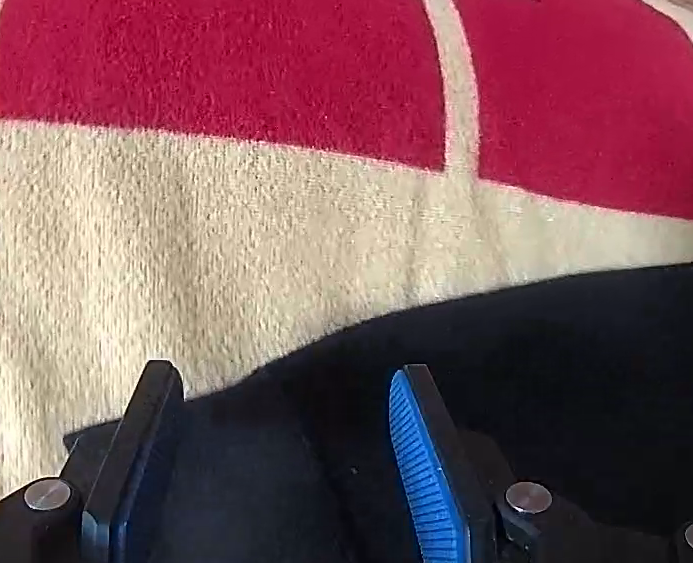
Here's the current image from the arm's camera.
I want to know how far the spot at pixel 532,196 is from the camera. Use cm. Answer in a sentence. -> The spot at pixel 532,196 sits 18.4 centimetres from the camera.
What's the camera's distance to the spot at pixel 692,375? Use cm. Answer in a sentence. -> The distance between the camera and the spot at pixel 692,375 comes out to 18.5 centimetres.
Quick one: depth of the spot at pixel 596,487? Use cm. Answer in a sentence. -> The spot at pixel 596,487 sits 16.1 centimetres from the camera.
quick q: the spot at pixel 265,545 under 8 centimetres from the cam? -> No
